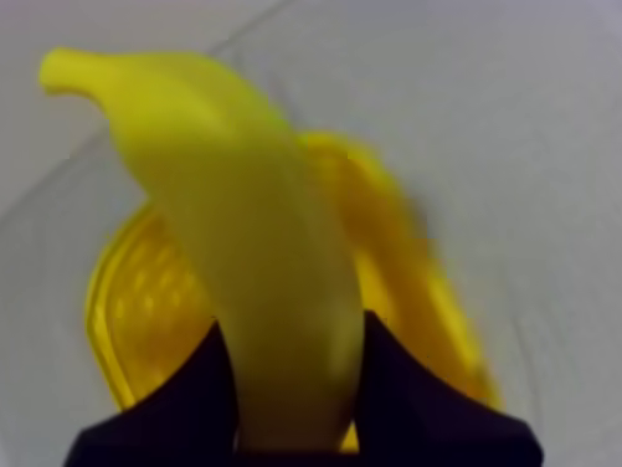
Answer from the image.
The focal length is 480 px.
### Does the point at x=6, y=414 lie farther from the camera than the point at x=596, y=429? Answer yes or no.
Yes

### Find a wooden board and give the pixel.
Wooden board not found

